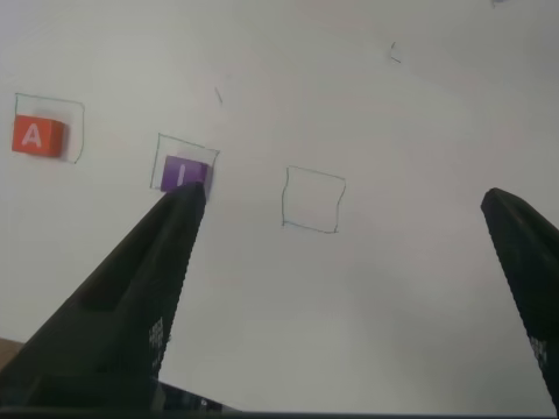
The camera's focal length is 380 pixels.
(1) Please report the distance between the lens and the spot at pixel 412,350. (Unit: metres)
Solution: 0.314 m.
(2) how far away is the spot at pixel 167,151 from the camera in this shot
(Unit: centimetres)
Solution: 32.5 cm.
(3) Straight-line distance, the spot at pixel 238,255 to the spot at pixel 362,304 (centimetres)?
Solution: 11.4 cm.
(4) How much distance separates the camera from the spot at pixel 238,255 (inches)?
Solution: 12.8 in.
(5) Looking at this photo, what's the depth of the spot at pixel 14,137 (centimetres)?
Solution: 32.0 cm.
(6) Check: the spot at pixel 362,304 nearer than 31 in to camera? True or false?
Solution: True.
